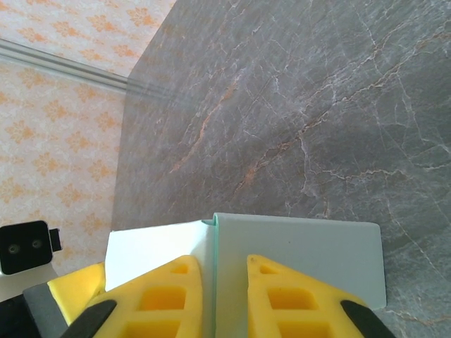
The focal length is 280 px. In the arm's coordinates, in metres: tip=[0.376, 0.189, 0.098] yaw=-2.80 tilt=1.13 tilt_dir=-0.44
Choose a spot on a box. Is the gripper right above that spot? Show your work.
Box: pixel (303, 254)
Going straight down, the gripper lands at: (296, 264)
Gap right in the image ≈ 0.004 m
Gap up in the image ≈ 0.004 m
Image right, in the arm's axes = (cos(yaw), sin(yaw)) = (cos(-2.80), sin(-2.80)) = (-0.942, -0.335)
Image up, in the arm's axes = (-sin(yaw), cos(yaw)) = (0.335, -0.942)
Move = gap right * image right + gap up * image up = 0.004 * (-0.942, -0.335) + 0.004 * (0.335, -0.942) = (-0.002, -0.005) m
Target = tip + move = (0.376, 0.189) + (-0.002, -0.005) = (0.374, 0.184) m
Length of the move = sqrt((-0.002)^2 + (-0.005)^2) = 0.005 m
Lined up (within 0.02 m)? 0.005 < 0.02, so yes
